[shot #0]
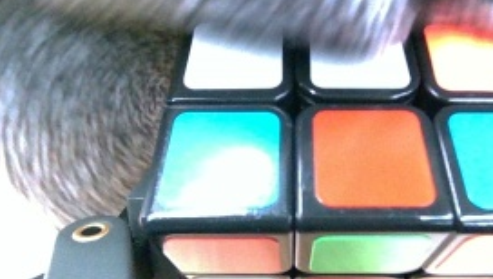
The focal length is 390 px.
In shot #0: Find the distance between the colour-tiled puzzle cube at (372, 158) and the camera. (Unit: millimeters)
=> 60 millimeters
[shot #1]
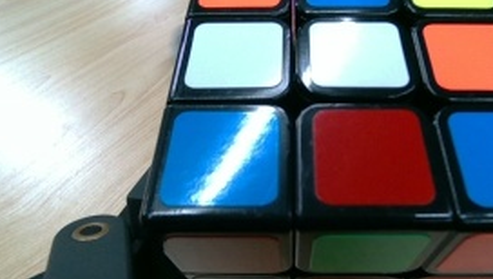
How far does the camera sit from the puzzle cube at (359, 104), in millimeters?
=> 67 millimeters
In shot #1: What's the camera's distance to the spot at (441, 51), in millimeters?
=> 72 millimeters
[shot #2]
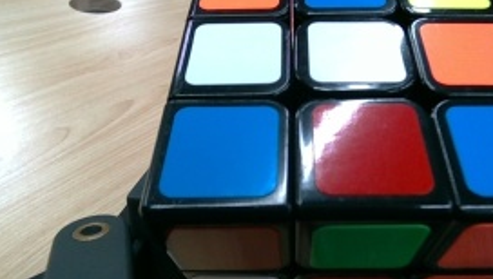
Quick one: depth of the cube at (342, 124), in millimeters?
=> 65 millimeters
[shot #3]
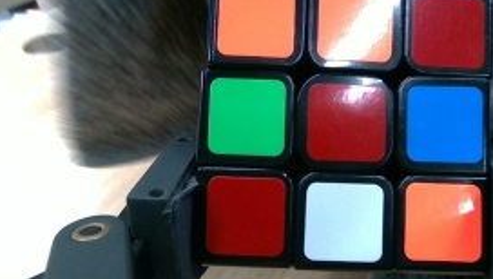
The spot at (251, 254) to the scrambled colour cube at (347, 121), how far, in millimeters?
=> 35 millimeters
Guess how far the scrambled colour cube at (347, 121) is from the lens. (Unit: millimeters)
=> 82 millimeters
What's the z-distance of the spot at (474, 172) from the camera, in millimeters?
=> 79 millimeters
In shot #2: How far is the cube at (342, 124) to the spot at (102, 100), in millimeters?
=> 264 millimeters
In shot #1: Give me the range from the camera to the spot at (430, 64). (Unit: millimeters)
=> 70 millimeters
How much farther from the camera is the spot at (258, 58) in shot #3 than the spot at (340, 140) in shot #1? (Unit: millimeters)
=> 21 millimeters
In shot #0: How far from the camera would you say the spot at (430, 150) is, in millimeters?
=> 60 millimeters
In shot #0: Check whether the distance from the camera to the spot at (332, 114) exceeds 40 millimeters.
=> yes
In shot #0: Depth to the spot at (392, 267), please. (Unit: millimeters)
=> 67 millimeters
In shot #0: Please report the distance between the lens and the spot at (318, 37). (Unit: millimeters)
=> 71 millimeters
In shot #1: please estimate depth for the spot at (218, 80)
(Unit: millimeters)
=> 73 millimeters
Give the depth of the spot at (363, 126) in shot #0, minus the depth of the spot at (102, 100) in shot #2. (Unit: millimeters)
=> -236 millimeters
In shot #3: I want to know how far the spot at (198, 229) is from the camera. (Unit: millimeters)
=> 85 millimeters
